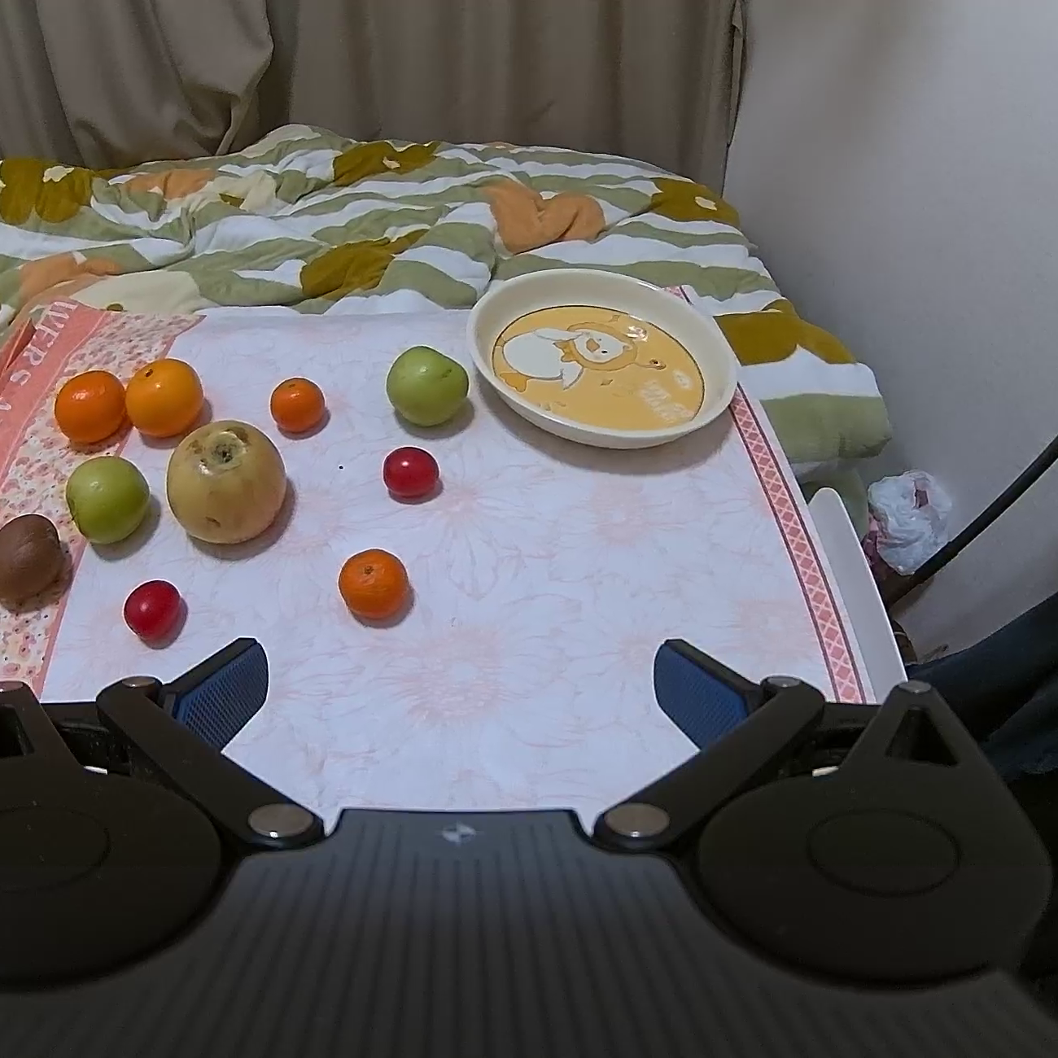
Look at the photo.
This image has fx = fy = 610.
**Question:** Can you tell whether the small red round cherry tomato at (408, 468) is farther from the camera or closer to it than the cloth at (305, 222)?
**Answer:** Closer.

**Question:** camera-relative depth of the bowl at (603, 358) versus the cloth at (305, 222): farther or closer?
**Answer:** Closer.

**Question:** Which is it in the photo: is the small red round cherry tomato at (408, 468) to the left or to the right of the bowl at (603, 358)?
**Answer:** Left.

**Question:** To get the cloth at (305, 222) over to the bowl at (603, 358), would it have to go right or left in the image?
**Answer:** Right.

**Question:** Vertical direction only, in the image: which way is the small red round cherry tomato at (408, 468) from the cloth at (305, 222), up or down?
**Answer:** Down.

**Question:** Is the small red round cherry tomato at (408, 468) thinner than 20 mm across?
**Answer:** No.

